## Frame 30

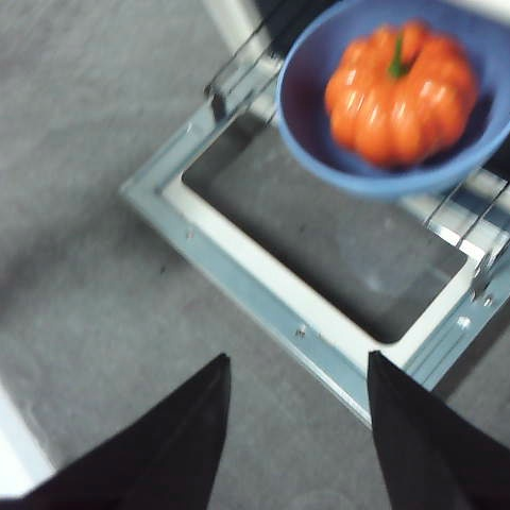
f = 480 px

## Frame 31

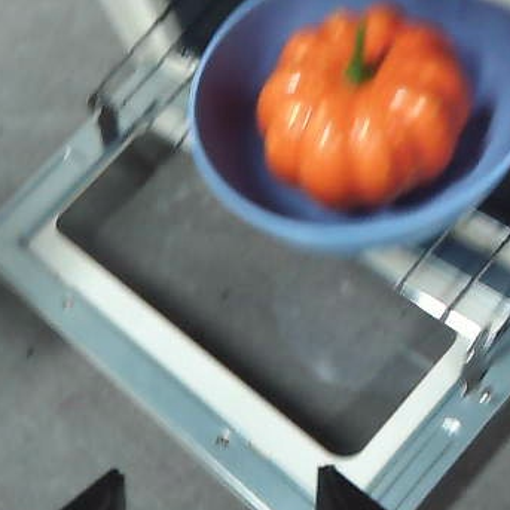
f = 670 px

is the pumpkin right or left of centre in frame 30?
Right
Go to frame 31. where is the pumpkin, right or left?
Right
